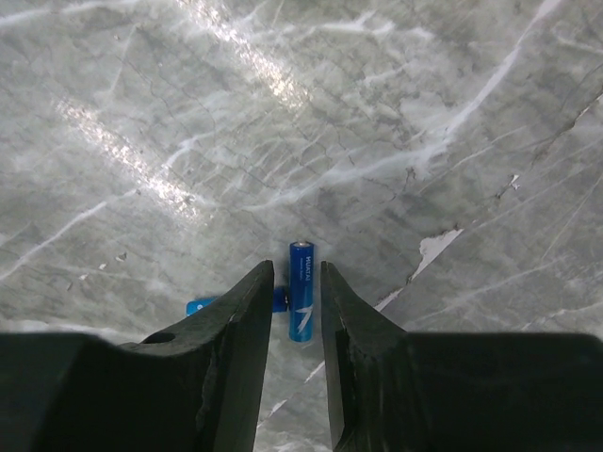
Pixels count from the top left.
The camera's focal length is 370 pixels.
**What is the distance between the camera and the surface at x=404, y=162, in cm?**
Its depth is about 15.0 cm.

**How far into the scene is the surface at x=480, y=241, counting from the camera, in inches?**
That's 6.2 in.

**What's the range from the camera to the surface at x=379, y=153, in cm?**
I'd estimate 15.0 cm.

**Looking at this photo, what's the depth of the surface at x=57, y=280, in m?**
The camera is 0.166 m from the surface at x=57, y=280.

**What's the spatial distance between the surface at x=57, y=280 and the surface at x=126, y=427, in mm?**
My estimate is 154 mm.

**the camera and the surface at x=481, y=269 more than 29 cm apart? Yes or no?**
no

